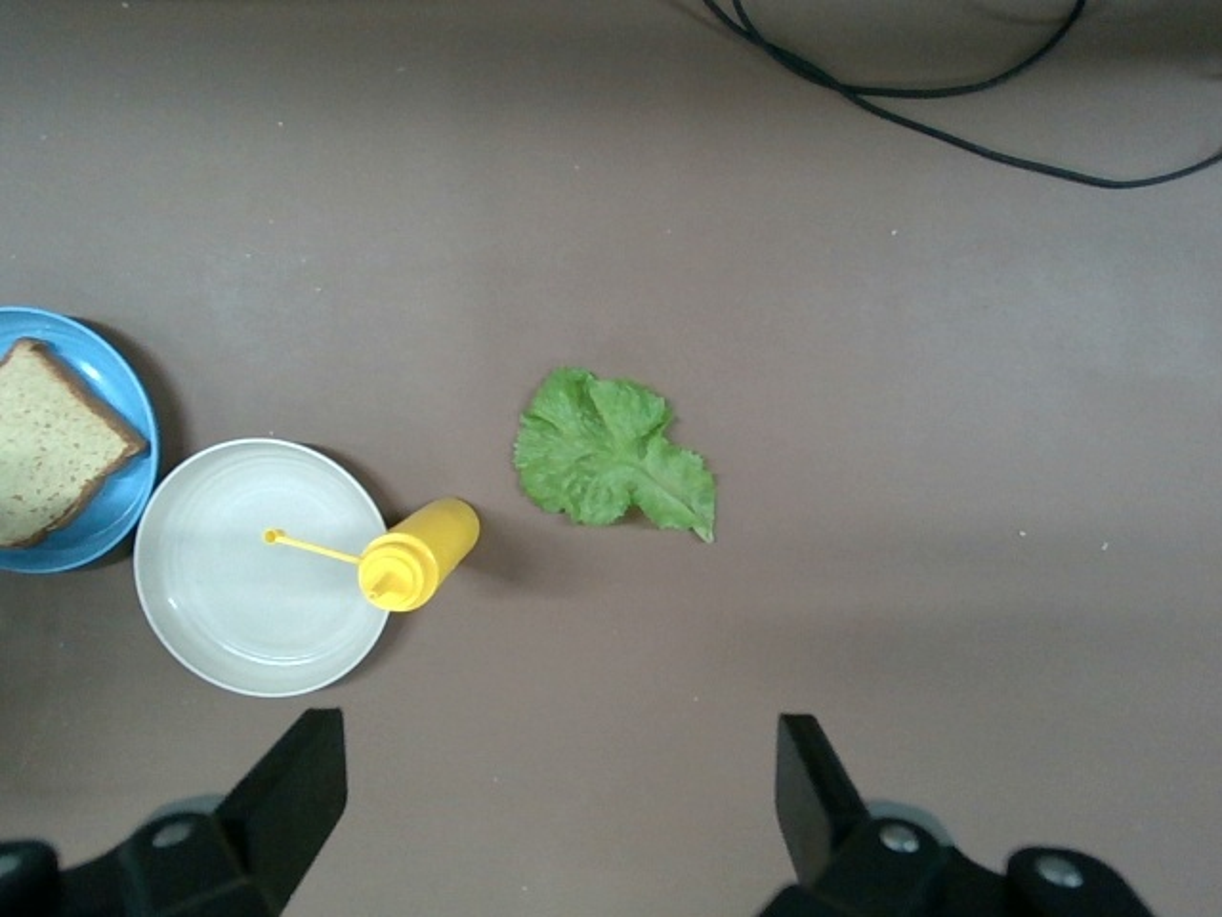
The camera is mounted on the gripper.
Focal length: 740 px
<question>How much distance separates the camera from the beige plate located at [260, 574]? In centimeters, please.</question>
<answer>The beige plate located at [260, 574] sits about 57.2 cm away.</answer>
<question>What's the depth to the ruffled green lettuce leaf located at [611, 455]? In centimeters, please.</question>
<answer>Looks like 55.0 cm.</answer>
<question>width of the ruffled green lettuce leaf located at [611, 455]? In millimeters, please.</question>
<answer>That'd be about 143 mm.</answer>
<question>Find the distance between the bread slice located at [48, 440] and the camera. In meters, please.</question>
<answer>About 0.541 m from the camera.</answer>
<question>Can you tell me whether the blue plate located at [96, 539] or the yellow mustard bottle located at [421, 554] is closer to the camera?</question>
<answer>Pretty sure it's the yellow mustard bottle.</answer>
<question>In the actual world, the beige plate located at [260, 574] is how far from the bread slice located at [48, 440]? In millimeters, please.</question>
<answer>I get 179 mm.</answer>
